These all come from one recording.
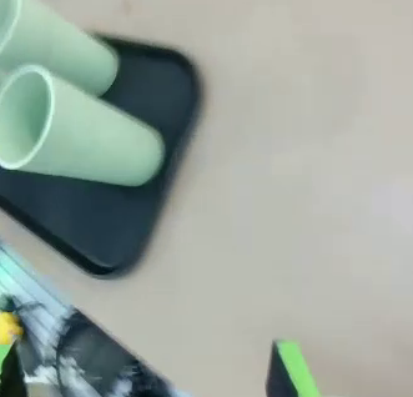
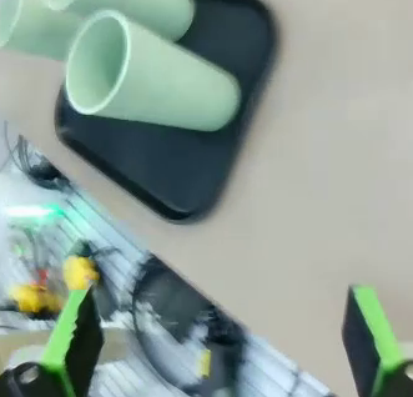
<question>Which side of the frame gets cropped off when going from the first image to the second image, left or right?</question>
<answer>right</answer>
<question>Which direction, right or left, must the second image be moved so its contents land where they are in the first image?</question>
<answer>left</answer>
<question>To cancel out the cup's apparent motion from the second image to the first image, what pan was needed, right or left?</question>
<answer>left</answer>
